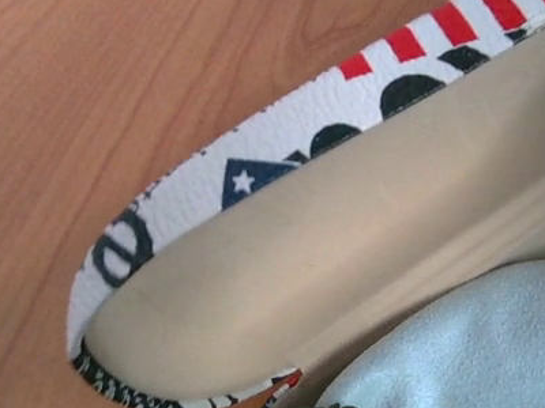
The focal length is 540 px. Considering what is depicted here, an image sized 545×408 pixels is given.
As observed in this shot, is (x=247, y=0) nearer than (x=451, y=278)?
No

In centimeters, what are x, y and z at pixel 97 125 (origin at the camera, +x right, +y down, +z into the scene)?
(-5.1, -2.3, 16.4)

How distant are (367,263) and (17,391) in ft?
0.292

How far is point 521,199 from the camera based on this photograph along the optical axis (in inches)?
4.56

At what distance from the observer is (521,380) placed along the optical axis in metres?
0.091

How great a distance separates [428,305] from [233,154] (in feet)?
0.200

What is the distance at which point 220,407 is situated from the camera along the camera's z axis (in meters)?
0.109

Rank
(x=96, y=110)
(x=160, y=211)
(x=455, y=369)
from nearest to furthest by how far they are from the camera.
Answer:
(x=160, y=211) → (x=455, y=369) → (x=96, y=110)

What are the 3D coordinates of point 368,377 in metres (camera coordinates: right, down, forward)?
(0.017, 0.032, 0.094)

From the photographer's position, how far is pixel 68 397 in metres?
0.125

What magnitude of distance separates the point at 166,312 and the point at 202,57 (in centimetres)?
10.0

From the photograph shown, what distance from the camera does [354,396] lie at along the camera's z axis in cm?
9.2

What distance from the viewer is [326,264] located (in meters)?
0.103

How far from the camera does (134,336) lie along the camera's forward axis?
0.317ft

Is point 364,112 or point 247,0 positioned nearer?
point 364,112

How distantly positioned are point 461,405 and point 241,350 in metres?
0.042

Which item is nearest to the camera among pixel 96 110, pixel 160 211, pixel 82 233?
pixel 160 211

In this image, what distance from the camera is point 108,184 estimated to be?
0.504 feet

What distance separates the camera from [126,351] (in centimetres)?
9.7

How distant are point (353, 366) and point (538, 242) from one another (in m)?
0.054

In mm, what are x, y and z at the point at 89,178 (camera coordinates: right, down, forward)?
(-51, -7, 155)

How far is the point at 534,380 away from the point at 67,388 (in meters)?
0.103

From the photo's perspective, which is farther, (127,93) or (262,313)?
(127,93)
